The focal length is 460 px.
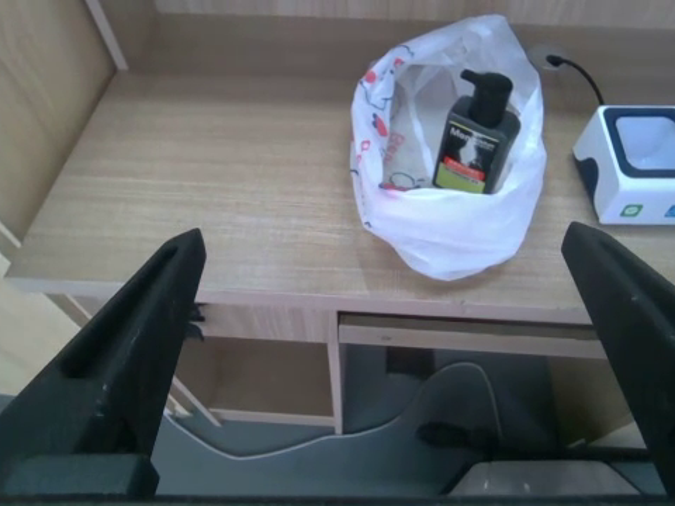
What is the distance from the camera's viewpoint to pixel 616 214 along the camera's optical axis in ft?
1.531

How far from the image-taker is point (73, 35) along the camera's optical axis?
54.9cm

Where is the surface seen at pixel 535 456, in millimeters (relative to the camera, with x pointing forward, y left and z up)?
(997, -422, -437)

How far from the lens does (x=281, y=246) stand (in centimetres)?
46.3

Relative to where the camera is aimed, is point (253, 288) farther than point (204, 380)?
No

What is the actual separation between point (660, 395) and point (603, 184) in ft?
1.445

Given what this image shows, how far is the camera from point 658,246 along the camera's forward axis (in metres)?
0.468

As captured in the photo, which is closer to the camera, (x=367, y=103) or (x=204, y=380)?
(x=367, y=103)

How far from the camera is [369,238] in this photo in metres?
0.469

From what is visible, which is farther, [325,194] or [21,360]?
[21,360]

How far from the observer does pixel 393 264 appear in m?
0.451

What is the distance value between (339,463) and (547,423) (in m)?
0.469

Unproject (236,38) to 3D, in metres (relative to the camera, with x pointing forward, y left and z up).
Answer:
(0.670, 0.144, 0.304)

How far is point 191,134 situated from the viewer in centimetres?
55.4

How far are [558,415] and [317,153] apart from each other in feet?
2.839

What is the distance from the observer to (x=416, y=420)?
1.040 m

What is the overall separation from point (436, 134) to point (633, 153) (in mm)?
201

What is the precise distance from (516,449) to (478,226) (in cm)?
79.7

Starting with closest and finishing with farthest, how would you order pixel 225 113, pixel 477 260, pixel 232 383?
pixel 477 260
pixel 225 113
pixel 232 383

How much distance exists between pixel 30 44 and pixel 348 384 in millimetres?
870

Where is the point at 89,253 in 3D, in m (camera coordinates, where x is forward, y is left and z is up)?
(0.458, 0.244, -0.001)

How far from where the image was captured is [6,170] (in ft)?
1.561

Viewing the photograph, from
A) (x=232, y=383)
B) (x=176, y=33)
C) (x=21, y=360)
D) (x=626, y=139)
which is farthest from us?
(x=232, y=383)
